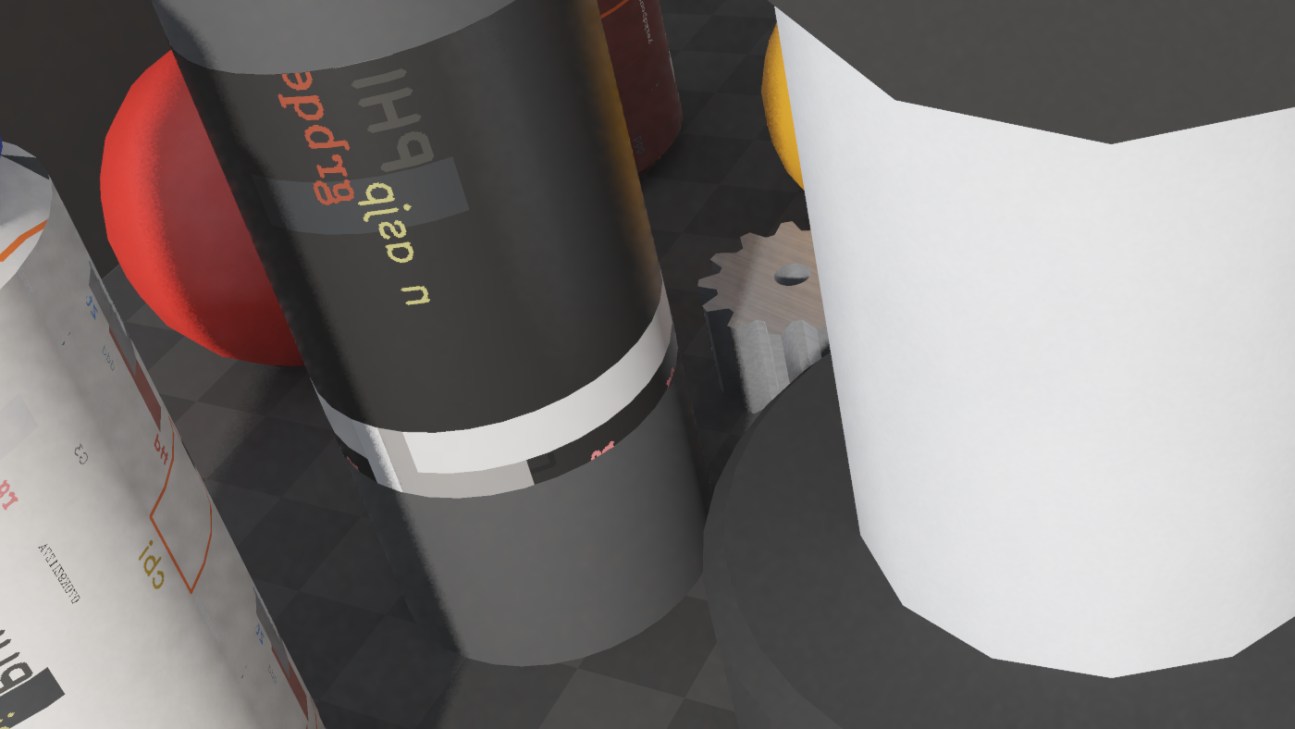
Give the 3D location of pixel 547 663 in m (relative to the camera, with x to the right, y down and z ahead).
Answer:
(-0.017, 0.051, 0.270)

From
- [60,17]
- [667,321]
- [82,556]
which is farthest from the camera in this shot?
[60,17]

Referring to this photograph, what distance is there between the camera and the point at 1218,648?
0.200 metres

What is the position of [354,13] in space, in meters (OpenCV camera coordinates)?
(-0.036, -0.044, 0.196)

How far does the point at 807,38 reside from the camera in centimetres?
17.1

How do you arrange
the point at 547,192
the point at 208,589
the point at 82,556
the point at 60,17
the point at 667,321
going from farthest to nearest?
the point at 60,17, the point at 667,321, the point at 547,192, the point at 208,589, the point at 82,556

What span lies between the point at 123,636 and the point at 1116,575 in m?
0.118

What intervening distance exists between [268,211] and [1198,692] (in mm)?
139

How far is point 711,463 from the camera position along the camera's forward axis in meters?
0.302

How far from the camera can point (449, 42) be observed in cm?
20.2

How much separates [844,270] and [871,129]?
0.025 metres

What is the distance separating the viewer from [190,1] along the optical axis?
20.1cm

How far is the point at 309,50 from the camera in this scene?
19.9 cm

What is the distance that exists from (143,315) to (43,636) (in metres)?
0.223

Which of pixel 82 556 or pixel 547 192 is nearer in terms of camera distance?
pixel 82 556

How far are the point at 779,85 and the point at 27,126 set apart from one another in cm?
57.0

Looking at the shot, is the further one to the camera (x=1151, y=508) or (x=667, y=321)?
(x=667, y=321)

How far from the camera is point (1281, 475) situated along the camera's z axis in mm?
186

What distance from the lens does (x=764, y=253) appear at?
1.037 ft

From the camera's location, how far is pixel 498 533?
0.251 m

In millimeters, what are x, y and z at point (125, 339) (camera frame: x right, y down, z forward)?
(-62, -3, 188)

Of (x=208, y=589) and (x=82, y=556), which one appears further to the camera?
(x=208, y=589)
